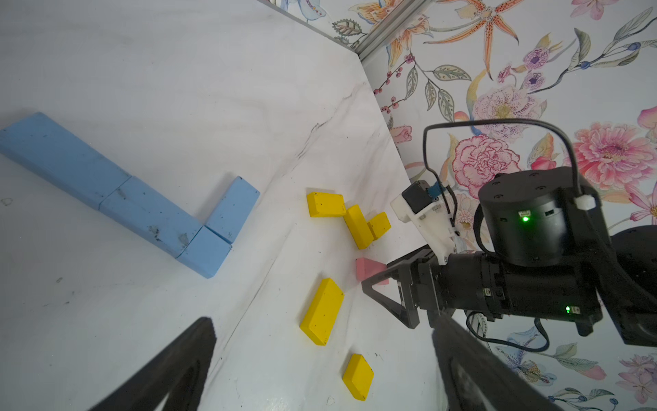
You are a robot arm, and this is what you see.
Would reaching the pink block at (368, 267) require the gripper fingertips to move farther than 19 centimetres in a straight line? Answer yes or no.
yes

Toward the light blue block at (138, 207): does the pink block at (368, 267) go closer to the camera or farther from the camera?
closer

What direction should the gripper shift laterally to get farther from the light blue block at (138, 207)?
right

